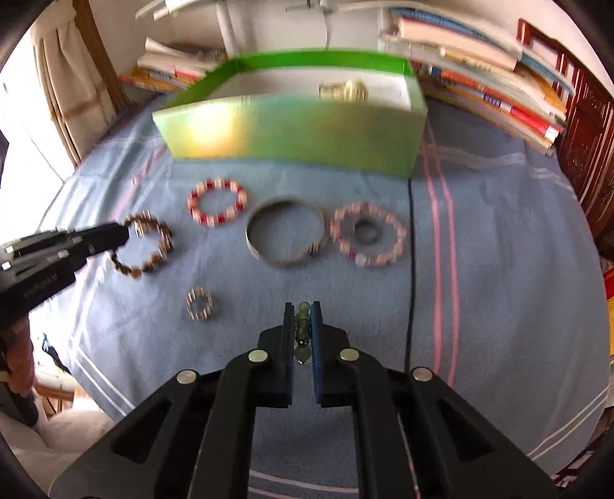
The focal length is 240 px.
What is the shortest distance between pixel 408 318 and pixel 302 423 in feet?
0.308

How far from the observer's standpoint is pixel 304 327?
0.107m

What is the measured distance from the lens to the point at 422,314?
138mm

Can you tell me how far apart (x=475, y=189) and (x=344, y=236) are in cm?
14.1

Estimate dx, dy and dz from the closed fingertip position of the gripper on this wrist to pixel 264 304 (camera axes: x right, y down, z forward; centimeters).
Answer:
(-2.7, 0.0, 2.5)

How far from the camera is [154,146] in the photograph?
29.2 cm

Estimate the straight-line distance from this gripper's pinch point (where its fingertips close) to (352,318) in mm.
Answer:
34

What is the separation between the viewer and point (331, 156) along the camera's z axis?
7.86 inches

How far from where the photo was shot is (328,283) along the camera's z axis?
0.157 m

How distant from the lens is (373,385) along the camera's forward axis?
60mm

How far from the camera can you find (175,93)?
1.339 ft

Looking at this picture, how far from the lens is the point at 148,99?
453mm

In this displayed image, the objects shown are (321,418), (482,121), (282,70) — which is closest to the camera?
(321,418)

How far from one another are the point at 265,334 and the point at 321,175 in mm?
159

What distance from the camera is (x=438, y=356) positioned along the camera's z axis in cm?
12.2

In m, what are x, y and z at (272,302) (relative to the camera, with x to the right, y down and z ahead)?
(-0.021, 0.036, 0.155)

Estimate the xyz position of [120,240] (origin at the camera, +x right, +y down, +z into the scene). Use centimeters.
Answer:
(-14.2, -0.7, 14.4)

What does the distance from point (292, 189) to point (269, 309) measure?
0.107m

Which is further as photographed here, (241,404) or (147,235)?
(147,235)

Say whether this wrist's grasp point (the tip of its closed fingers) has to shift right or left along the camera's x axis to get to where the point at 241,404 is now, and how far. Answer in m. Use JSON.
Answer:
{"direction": "left", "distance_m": 0.018}

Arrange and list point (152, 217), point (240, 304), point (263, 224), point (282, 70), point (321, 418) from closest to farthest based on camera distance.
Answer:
point (321, 418) → point (240, 304) → point (263, 224) → point (152, 217) → point (282, 70)

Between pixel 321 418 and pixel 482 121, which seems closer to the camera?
pixel 321 418

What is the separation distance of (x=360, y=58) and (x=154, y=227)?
34.3 centimetres

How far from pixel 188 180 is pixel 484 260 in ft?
0.972

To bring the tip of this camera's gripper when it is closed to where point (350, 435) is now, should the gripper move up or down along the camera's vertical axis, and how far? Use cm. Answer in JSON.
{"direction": "down", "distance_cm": 7.3}

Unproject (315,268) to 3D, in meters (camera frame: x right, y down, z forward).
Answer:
(0.008, 0.013, 0.164)
